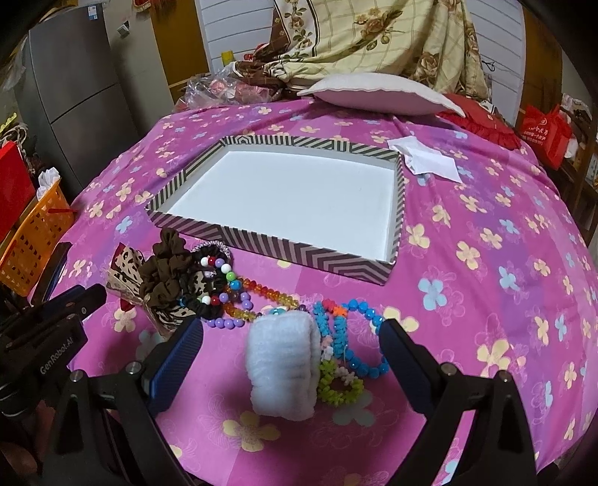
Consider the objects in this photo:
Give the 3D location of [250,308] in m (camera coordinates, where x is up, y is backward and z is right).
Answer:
(-0.049, -0.209, -0.036)

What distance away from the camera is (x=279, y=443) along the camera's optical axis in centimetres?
13.4

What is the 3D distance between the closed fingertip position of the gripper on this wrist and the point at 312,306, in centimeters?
8.2

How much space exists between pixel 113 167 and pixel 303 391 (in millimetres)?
809

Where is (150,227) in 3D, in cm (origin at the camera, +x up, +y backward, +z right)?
(4.5, -31.2, -21.7)

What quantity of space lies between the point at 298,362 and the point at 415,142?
44.2cm

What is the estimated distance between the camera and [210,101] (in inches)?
28.50

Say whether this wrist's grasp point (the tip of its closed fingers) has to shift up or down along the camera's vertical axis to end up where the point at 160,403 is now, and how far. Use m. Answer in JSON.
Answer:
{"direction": "down", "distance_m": 0.018}

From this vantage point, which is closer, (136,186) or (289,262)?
(289,262)

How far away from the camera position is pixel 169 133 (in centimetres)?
58.7

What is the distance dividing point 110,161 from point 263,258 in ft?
4.562

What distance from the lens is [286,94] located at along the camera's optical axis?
0.774m

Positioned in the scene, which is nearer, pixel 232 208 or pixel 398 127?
pixel 232 208

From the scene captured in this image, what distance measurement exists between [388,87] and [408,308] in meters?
0.505

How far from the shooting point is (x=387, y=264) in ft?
0.597

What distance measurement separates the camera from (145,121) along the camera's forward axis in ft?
4.195

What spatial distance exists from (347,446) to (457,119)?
833 mm

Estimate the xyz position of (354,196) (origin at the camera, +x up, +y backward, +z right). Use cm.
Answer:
(8.0, -29.3, 8.9)

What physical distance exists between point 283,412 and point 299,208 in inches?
9.18

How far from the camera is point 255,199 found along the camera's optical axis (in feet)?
1.020

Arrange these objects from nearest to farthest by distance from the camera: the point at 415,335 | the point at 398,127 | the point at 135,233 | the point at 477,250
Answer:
1. the point at 415,335
2. the point at 477,250
3. the point at 135,233
4. the point at 398,127

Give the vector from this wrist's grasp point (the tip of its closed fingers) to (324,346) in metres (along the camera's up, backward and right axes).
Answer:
(-0.036, -0.042, 0.028)

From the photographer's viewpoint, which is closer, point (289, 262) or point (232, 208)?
point (289, 262)

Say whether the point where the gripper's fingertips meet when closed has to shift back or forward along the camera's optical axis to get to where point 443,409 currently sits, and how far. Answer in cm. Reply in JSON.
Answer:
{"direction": "back", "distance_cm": 8.4}

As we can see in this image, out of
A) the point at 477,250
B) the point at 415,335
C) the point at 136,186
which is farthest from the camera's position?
the point at 136,186

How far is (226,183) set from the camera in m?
0.348

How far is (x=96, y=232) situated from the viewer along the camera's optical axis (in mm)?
328
